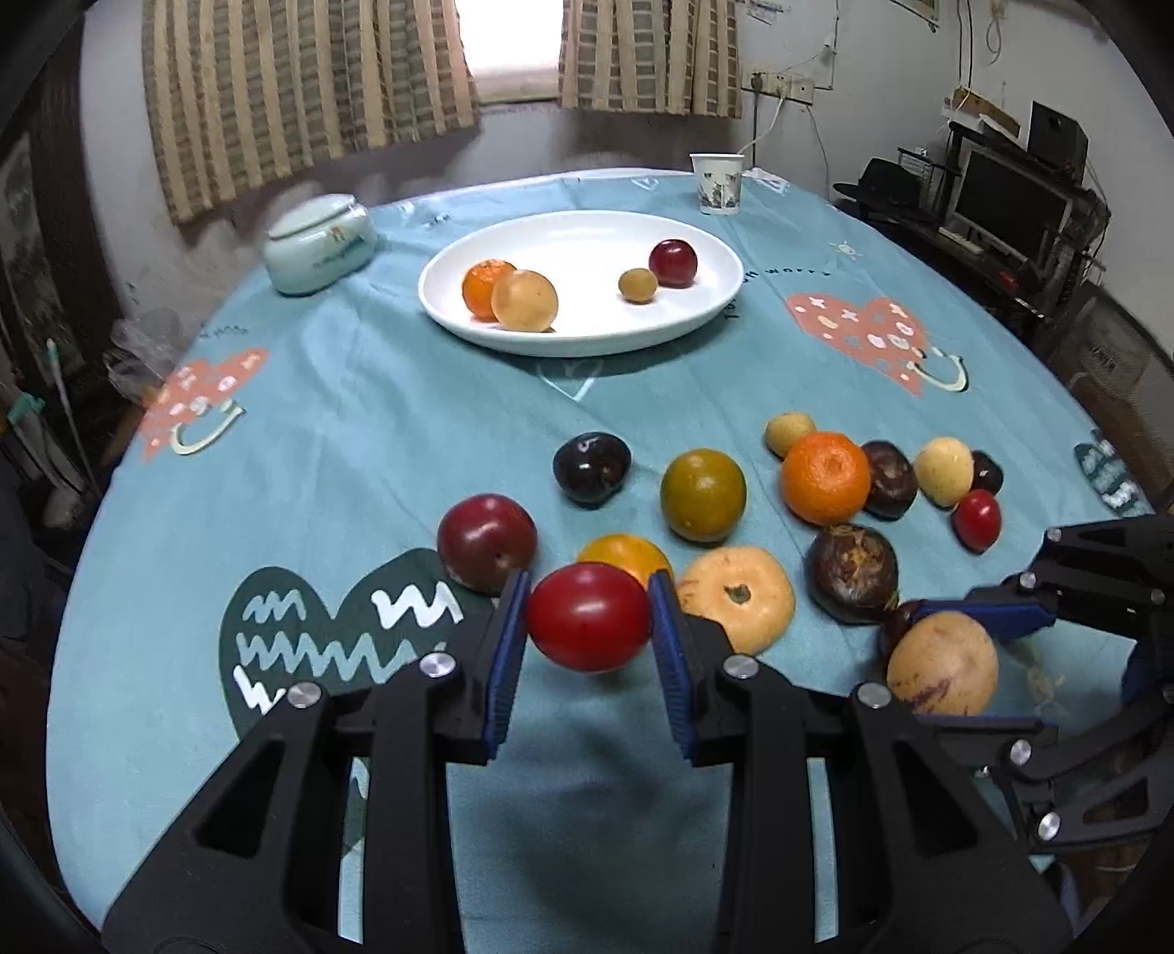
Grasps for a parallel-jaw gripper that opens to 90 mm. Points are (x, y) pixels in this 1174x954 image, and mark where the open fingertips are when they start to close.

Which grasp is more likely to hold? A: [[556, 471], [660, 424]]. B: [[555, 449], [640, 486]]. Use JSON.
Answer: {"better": "B", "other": "finger_hits_object"}

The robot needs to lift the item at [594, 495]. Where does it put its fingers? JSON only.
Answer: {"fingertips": [[533, 497], [648, 449]]}

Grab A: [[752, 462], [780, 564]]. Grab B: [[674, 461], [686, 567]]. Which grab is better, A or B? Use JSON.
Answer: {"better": "B", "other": "misses"}

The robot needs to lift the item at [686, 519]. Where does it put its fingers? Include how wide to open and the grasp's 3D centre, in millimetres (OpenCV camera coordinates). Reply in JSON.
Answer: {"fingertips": [[635, 489], [763, 529]], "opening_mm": 60, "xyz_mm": [49, 20, 193]}

